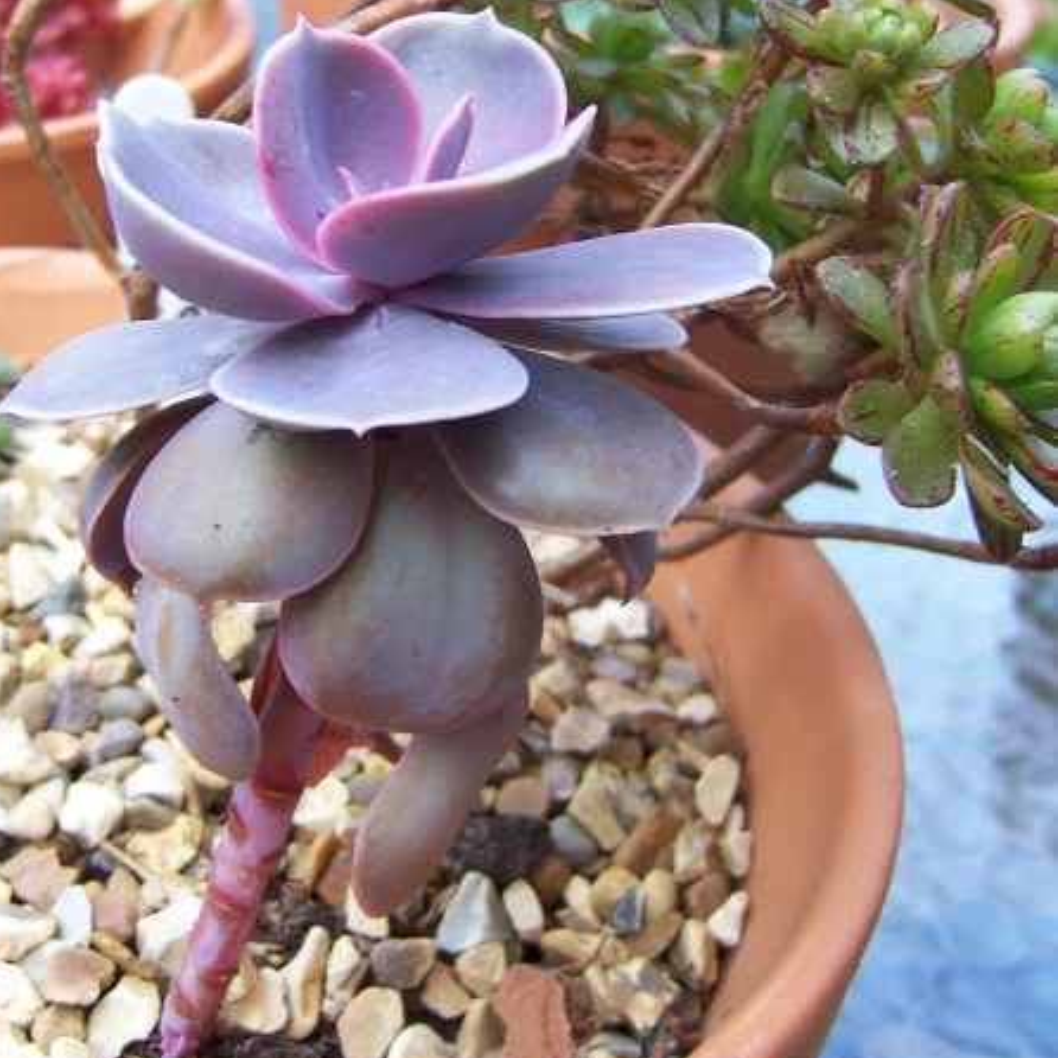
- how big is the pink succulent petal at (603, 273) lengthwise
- 4.9 cm.
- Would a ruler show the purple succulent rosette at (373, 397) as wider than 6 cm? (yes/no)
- Yes.
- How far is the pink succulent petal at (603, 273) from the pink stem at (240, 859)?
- 11.4 cm.
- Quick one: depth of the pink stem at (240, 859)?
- 39.4 cm.
